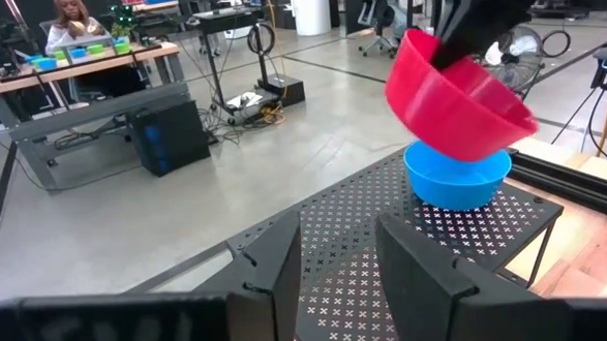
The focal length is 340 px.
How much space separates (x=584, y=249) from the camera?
0.476m

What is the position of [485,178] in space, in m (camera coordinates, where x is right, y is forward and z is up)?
(0.206, 0.373, -0.009)

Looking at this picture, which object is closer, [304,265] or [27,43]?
[304,265]

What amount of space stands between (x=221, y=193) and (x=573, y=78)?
365.0 centimetres

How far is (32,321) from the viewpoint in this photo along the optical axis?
0.036m

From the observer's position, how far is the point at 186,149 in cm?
262.3

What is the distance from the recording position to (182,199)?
89.85 inches

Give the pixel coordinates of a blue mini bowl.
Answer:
[454,177]

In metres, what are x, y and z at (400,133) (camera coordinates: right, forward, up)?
(0.800, 2.742, 0.303)

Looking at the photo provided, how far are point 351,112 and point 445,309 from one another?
325.0 centimetres

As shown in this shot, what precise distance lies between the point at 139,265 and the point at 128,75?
1.568 meters

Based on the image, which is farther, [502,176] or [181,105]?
[181,105]

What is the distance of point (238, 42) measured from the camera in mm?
5172

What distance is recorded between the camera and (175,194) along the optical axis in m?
2.356

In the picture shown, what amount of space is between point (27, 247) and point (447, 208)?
2.518 m

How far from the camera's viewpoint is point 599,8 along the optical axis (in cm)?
19.9

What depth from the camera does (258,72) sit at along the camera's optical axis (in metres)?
4.211

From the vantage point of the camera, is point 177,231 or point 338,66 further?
point 338,66
